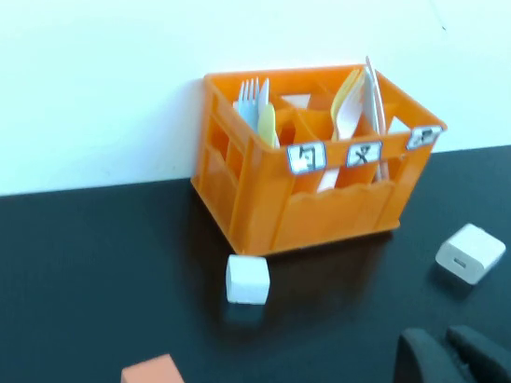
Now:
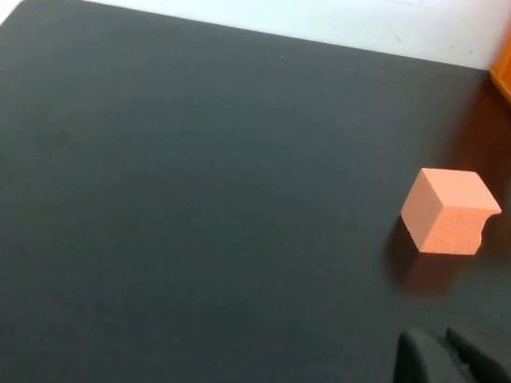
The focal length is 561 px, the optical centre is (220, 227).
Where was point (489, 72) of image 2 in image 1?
[190, 180]
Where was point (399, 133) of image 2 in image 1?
[117, 293]
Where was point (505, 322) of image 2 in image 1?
out of view
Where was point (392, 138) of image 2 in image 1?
[111, 302]
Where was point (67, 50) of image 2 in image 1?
out of view
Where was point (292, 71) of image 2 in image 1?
[10, 244]
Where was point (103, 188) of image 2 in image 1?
out of view
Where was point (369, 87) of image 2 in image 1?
[88, 239]
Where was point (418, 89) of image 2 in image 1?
[132, 226]
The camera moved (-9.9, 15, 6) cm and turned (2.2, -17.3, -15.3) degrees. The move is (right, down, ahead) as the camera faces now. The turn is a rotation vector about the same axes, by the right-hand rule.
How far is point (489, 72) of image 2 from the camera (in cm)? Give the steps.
Same point in image 1: (190, 180)
Lens distortion: small
Without the rotation = (190, 180) rotated by (-2.2, 17.3, 15.3) degrees = (371, 217)
Parallax in y = 217 - 72 = 145 px
Pixels from centre = 217 - 227 = -10 px
Depth = (focal length × move down - pixels from centre × move ahead) / parallax = (561 × 15 - (-10) × 6) / 145 = (8415 - (-60)) / 145 = 8475 / 145 = 58.4 cm
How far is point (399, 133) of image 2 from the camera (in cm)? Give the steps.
Same point in image 1: (117, 293)
Lens distortion: small
Without the rotation = (117, 293) rotated by (-2.2, 17.3, 15.3) degrees = (269, 307)
Parallax in y = 307 - 133 = 174 px
Pixels from centre = 307 - 227 = 80 px
Depth = (focal length × move down - pixels from centre × move ahead) / parallax = (561 × 15 - 80 × 6) / 174 = (8415 - 480) / 174 = 7935 / 174 = 45.6 cm
